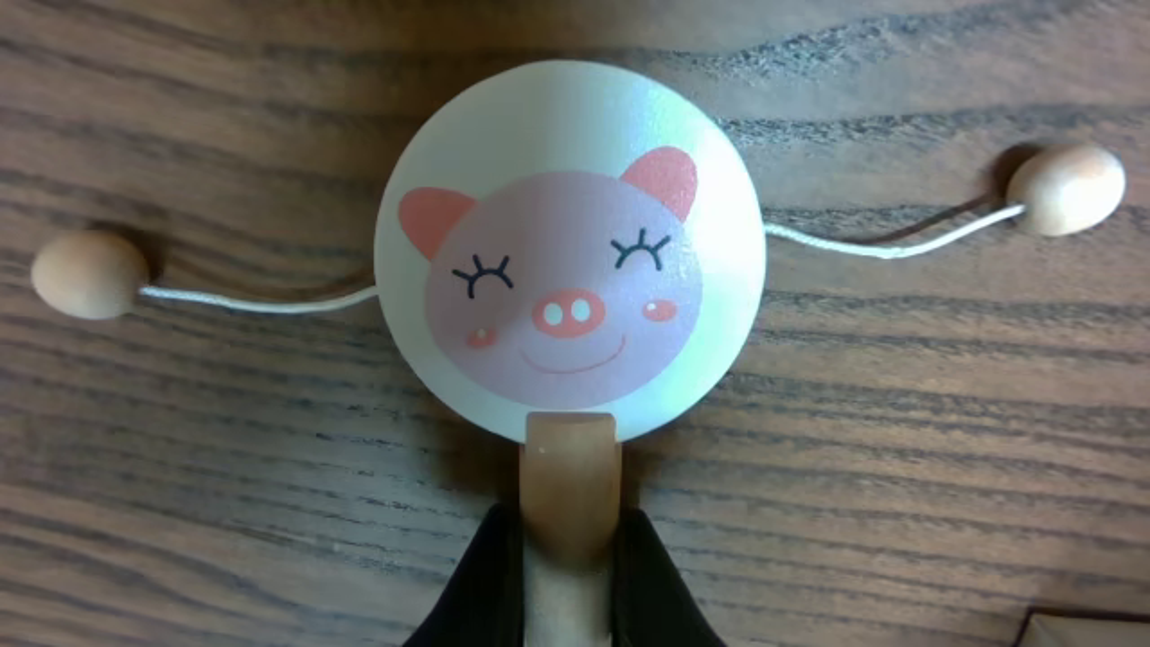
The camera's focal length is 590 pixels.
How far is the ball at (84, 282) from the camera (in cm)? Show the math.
Real span ≈ 1.3 cm
Opposite edges: (68, 316), (109, 234)
Apparent span = sqrt((109 - 68)^2 + (316 - 234)^2) = 92 px
Distance = focal length * real span / apparent span = 590 * 1.3 / 92 = 8.3 cm
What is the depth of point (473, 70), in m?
0.076
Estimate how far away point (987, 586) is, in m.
0.105
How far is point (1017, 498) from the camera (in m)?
0.100
